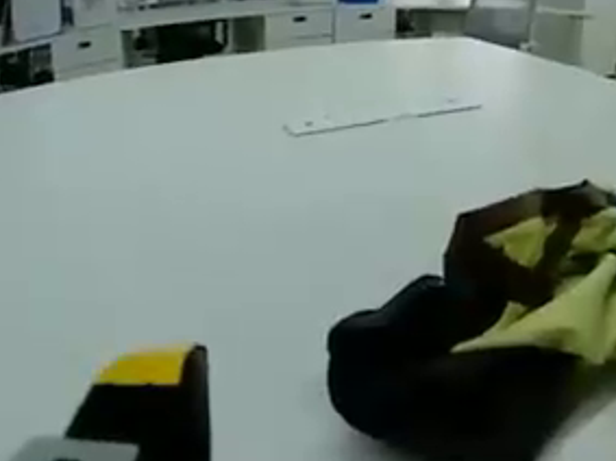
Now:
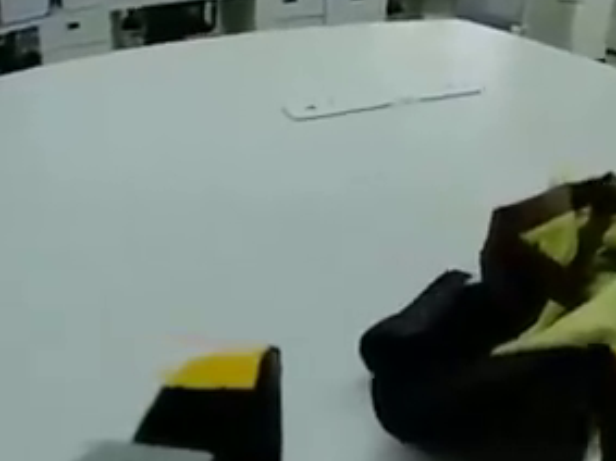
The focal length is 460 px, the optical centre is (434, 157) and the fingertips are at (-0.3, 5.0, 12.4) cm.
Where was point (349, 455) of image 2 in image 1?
[311, 447]
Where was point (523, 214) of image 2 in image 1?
[488, 218]
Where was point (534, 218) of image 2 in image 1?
[499, 222]
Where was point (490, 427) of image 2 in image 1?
[447, 421]
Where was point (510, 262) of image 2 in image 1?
[473, 264]
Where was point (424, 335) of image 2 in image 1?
[383, 330]
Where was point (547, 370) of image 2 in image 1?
[504, 368]
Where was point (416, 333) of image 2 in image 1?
[375, 328]
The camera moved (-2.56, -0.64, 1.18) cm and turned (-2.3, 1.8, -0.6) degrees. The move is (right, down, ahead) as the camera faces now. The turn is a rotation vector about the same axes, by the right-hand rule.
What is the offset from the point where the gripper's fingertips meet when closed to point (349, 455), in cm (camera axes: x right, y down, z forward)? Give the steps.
Same point in image 1: (311, 447)
Lens distortion: too large to triangulate
Depth ≈ 17.1 cm
Right of the camera ≈ -3.8 cm
Down from the camera ≈ 13.3 cm
From the fingertips = (right, down, depth) - fingertips = (-3.8, 13.3, 17.1) - (-0.3, 5.0, 12.4) = (-3.5, 8.3, 4.7) cm
Between the fingers? no
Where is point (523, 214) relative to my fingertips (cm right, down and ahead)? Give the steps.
Same point in image 1: (488, 218)
Lens distortion: small
Corrected for the turn = (488, 218) rotated by (2.3, -1.8, 0.6) degrees = (473, 200)
Shift in x = 473 - 523 = -50 px
Pixels from centre = 473 - 434 = 39 px
Depth = (focal length · move right - pixels from centre · move ahead) / shift = (460 · (-2.56) - 39 · 1.18) / (-50) = (-1177.6 - 46.02) / (-50) = -1223.62 / (-50) = 24.5 cm
Right of the camera = (x - centre x) · depth / focal length = (523 - 434) · 24.5 / 460 = 4.7 cm
Down from the camera = (y - centre y) · depth / focal length = (214 - 157) · 24.5 / 460 = 3.0 cm
From the fingertips = (right, down, depth) - fingertips = (4.7, 3.0, 24.5) - (-0.3, 5.0, 12.4) = (5.0, -2.0, 12.1) cm
Between the fingers? no
